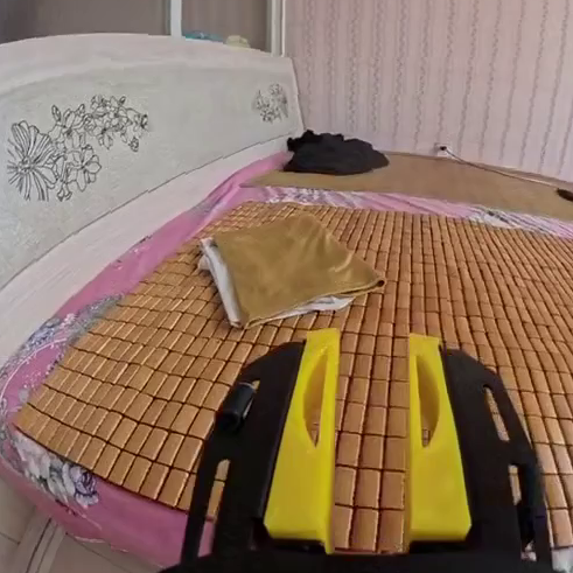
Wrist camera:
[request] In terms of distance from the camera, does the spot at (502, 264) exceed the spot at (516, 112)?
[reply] No.
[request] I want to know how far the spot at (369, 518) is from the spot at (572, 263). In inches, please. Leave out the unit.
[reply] 29.9
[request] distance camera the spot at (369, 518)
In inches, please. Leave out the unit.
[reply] 9.1
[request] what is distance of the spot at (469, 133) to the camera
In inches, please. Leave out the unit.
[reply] 61.6
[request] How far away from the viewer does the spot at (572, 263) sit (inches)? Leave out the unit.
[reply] 23.2
